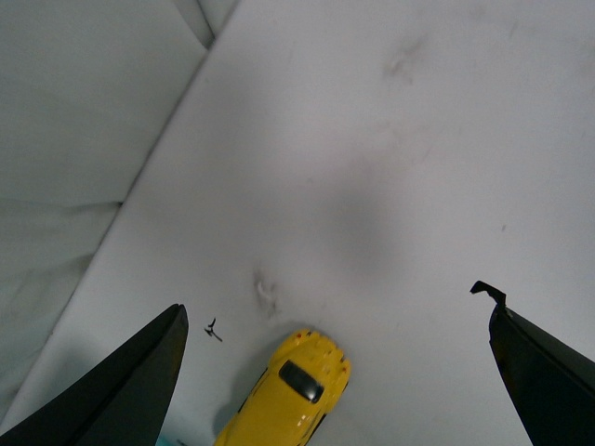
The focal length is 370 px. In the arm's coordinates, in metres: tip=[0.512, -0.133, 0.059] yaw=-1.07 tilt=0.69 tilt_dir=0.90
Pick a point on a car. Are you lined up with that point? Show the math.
Car: pixel (304, 380)
Spot straight below the gripper: (374, 285)
Gap right in the image ≈ -0.035 m
Gap up in the image ≈ -0.051 m
Image right, in the arm's axes = (cos(yaw), sin(yaw)) = (cos(-1.07), sin(-1.07)) = (0.480, -0.877)
Image up, in the arm's axes = (-sin(yaw), cos(yaw)) = (0.877, 0.480)
Move = gap right * image right + gap up * image up = -0.035 * (0.480, -0.877) + (-0.051) * (0.877, 0.480) = (-0.062, 0.006) m
Target = tip + move = (0.512, -0.133) + (-0.062, 0.006) = (0.450, -0.127) m
Length of the move = sqrt((-0.062)^2 + 0.006^2) = 0.062 m
Lined up (within 0.02 m)? 0.062 >= 0.02, so no
